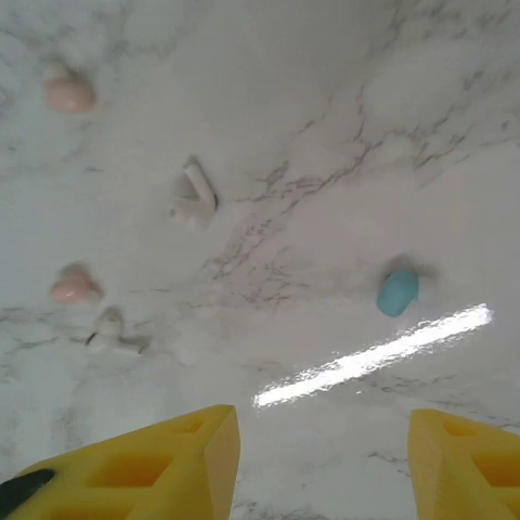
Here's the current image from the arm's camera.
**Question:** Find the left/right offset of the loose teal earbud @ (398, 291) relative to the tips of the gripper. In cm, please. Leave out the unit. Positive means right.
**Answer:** 3.1

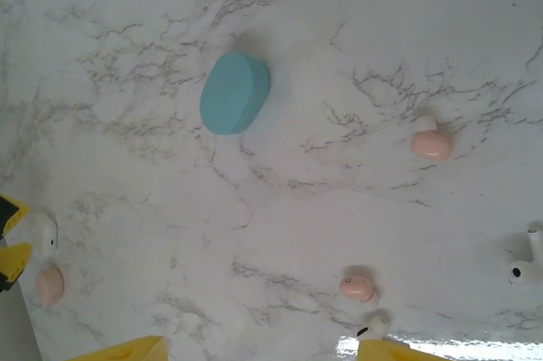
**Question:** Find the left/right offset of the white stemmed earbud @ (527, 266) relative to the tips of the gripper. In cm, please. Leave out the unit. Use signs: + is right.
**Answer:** 13.0

